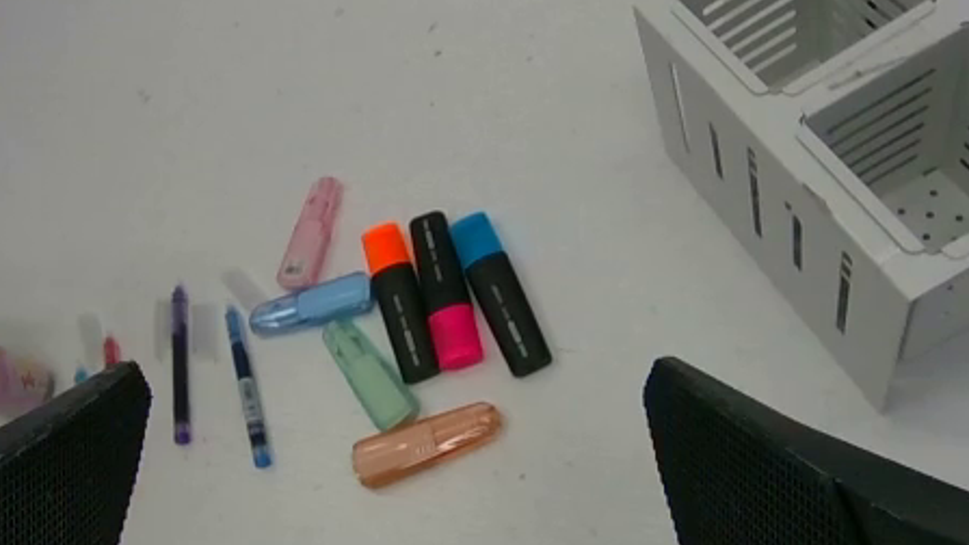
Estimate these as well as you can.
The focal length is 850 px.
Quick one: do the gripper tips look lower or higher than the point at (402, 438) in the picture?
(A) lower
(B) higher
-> (B)
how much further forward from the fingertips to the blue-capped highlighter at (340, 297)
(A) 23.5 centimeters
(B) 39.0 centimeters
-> (A)
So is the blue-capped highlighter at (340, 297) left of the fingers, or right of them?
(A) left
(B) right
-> (A)
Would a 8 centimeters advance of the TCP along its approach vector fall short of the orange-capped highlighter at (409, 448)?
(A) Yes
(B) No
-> (A)
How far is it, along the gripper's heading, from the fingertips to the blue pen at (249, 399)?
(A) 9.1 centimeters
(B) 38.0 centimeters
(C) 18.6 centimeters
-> (C)
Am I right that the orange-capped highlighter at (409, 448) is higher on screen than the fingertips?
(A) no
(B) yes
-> (A)
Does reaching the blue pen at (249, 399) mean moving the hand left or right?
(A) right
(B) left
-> (B)
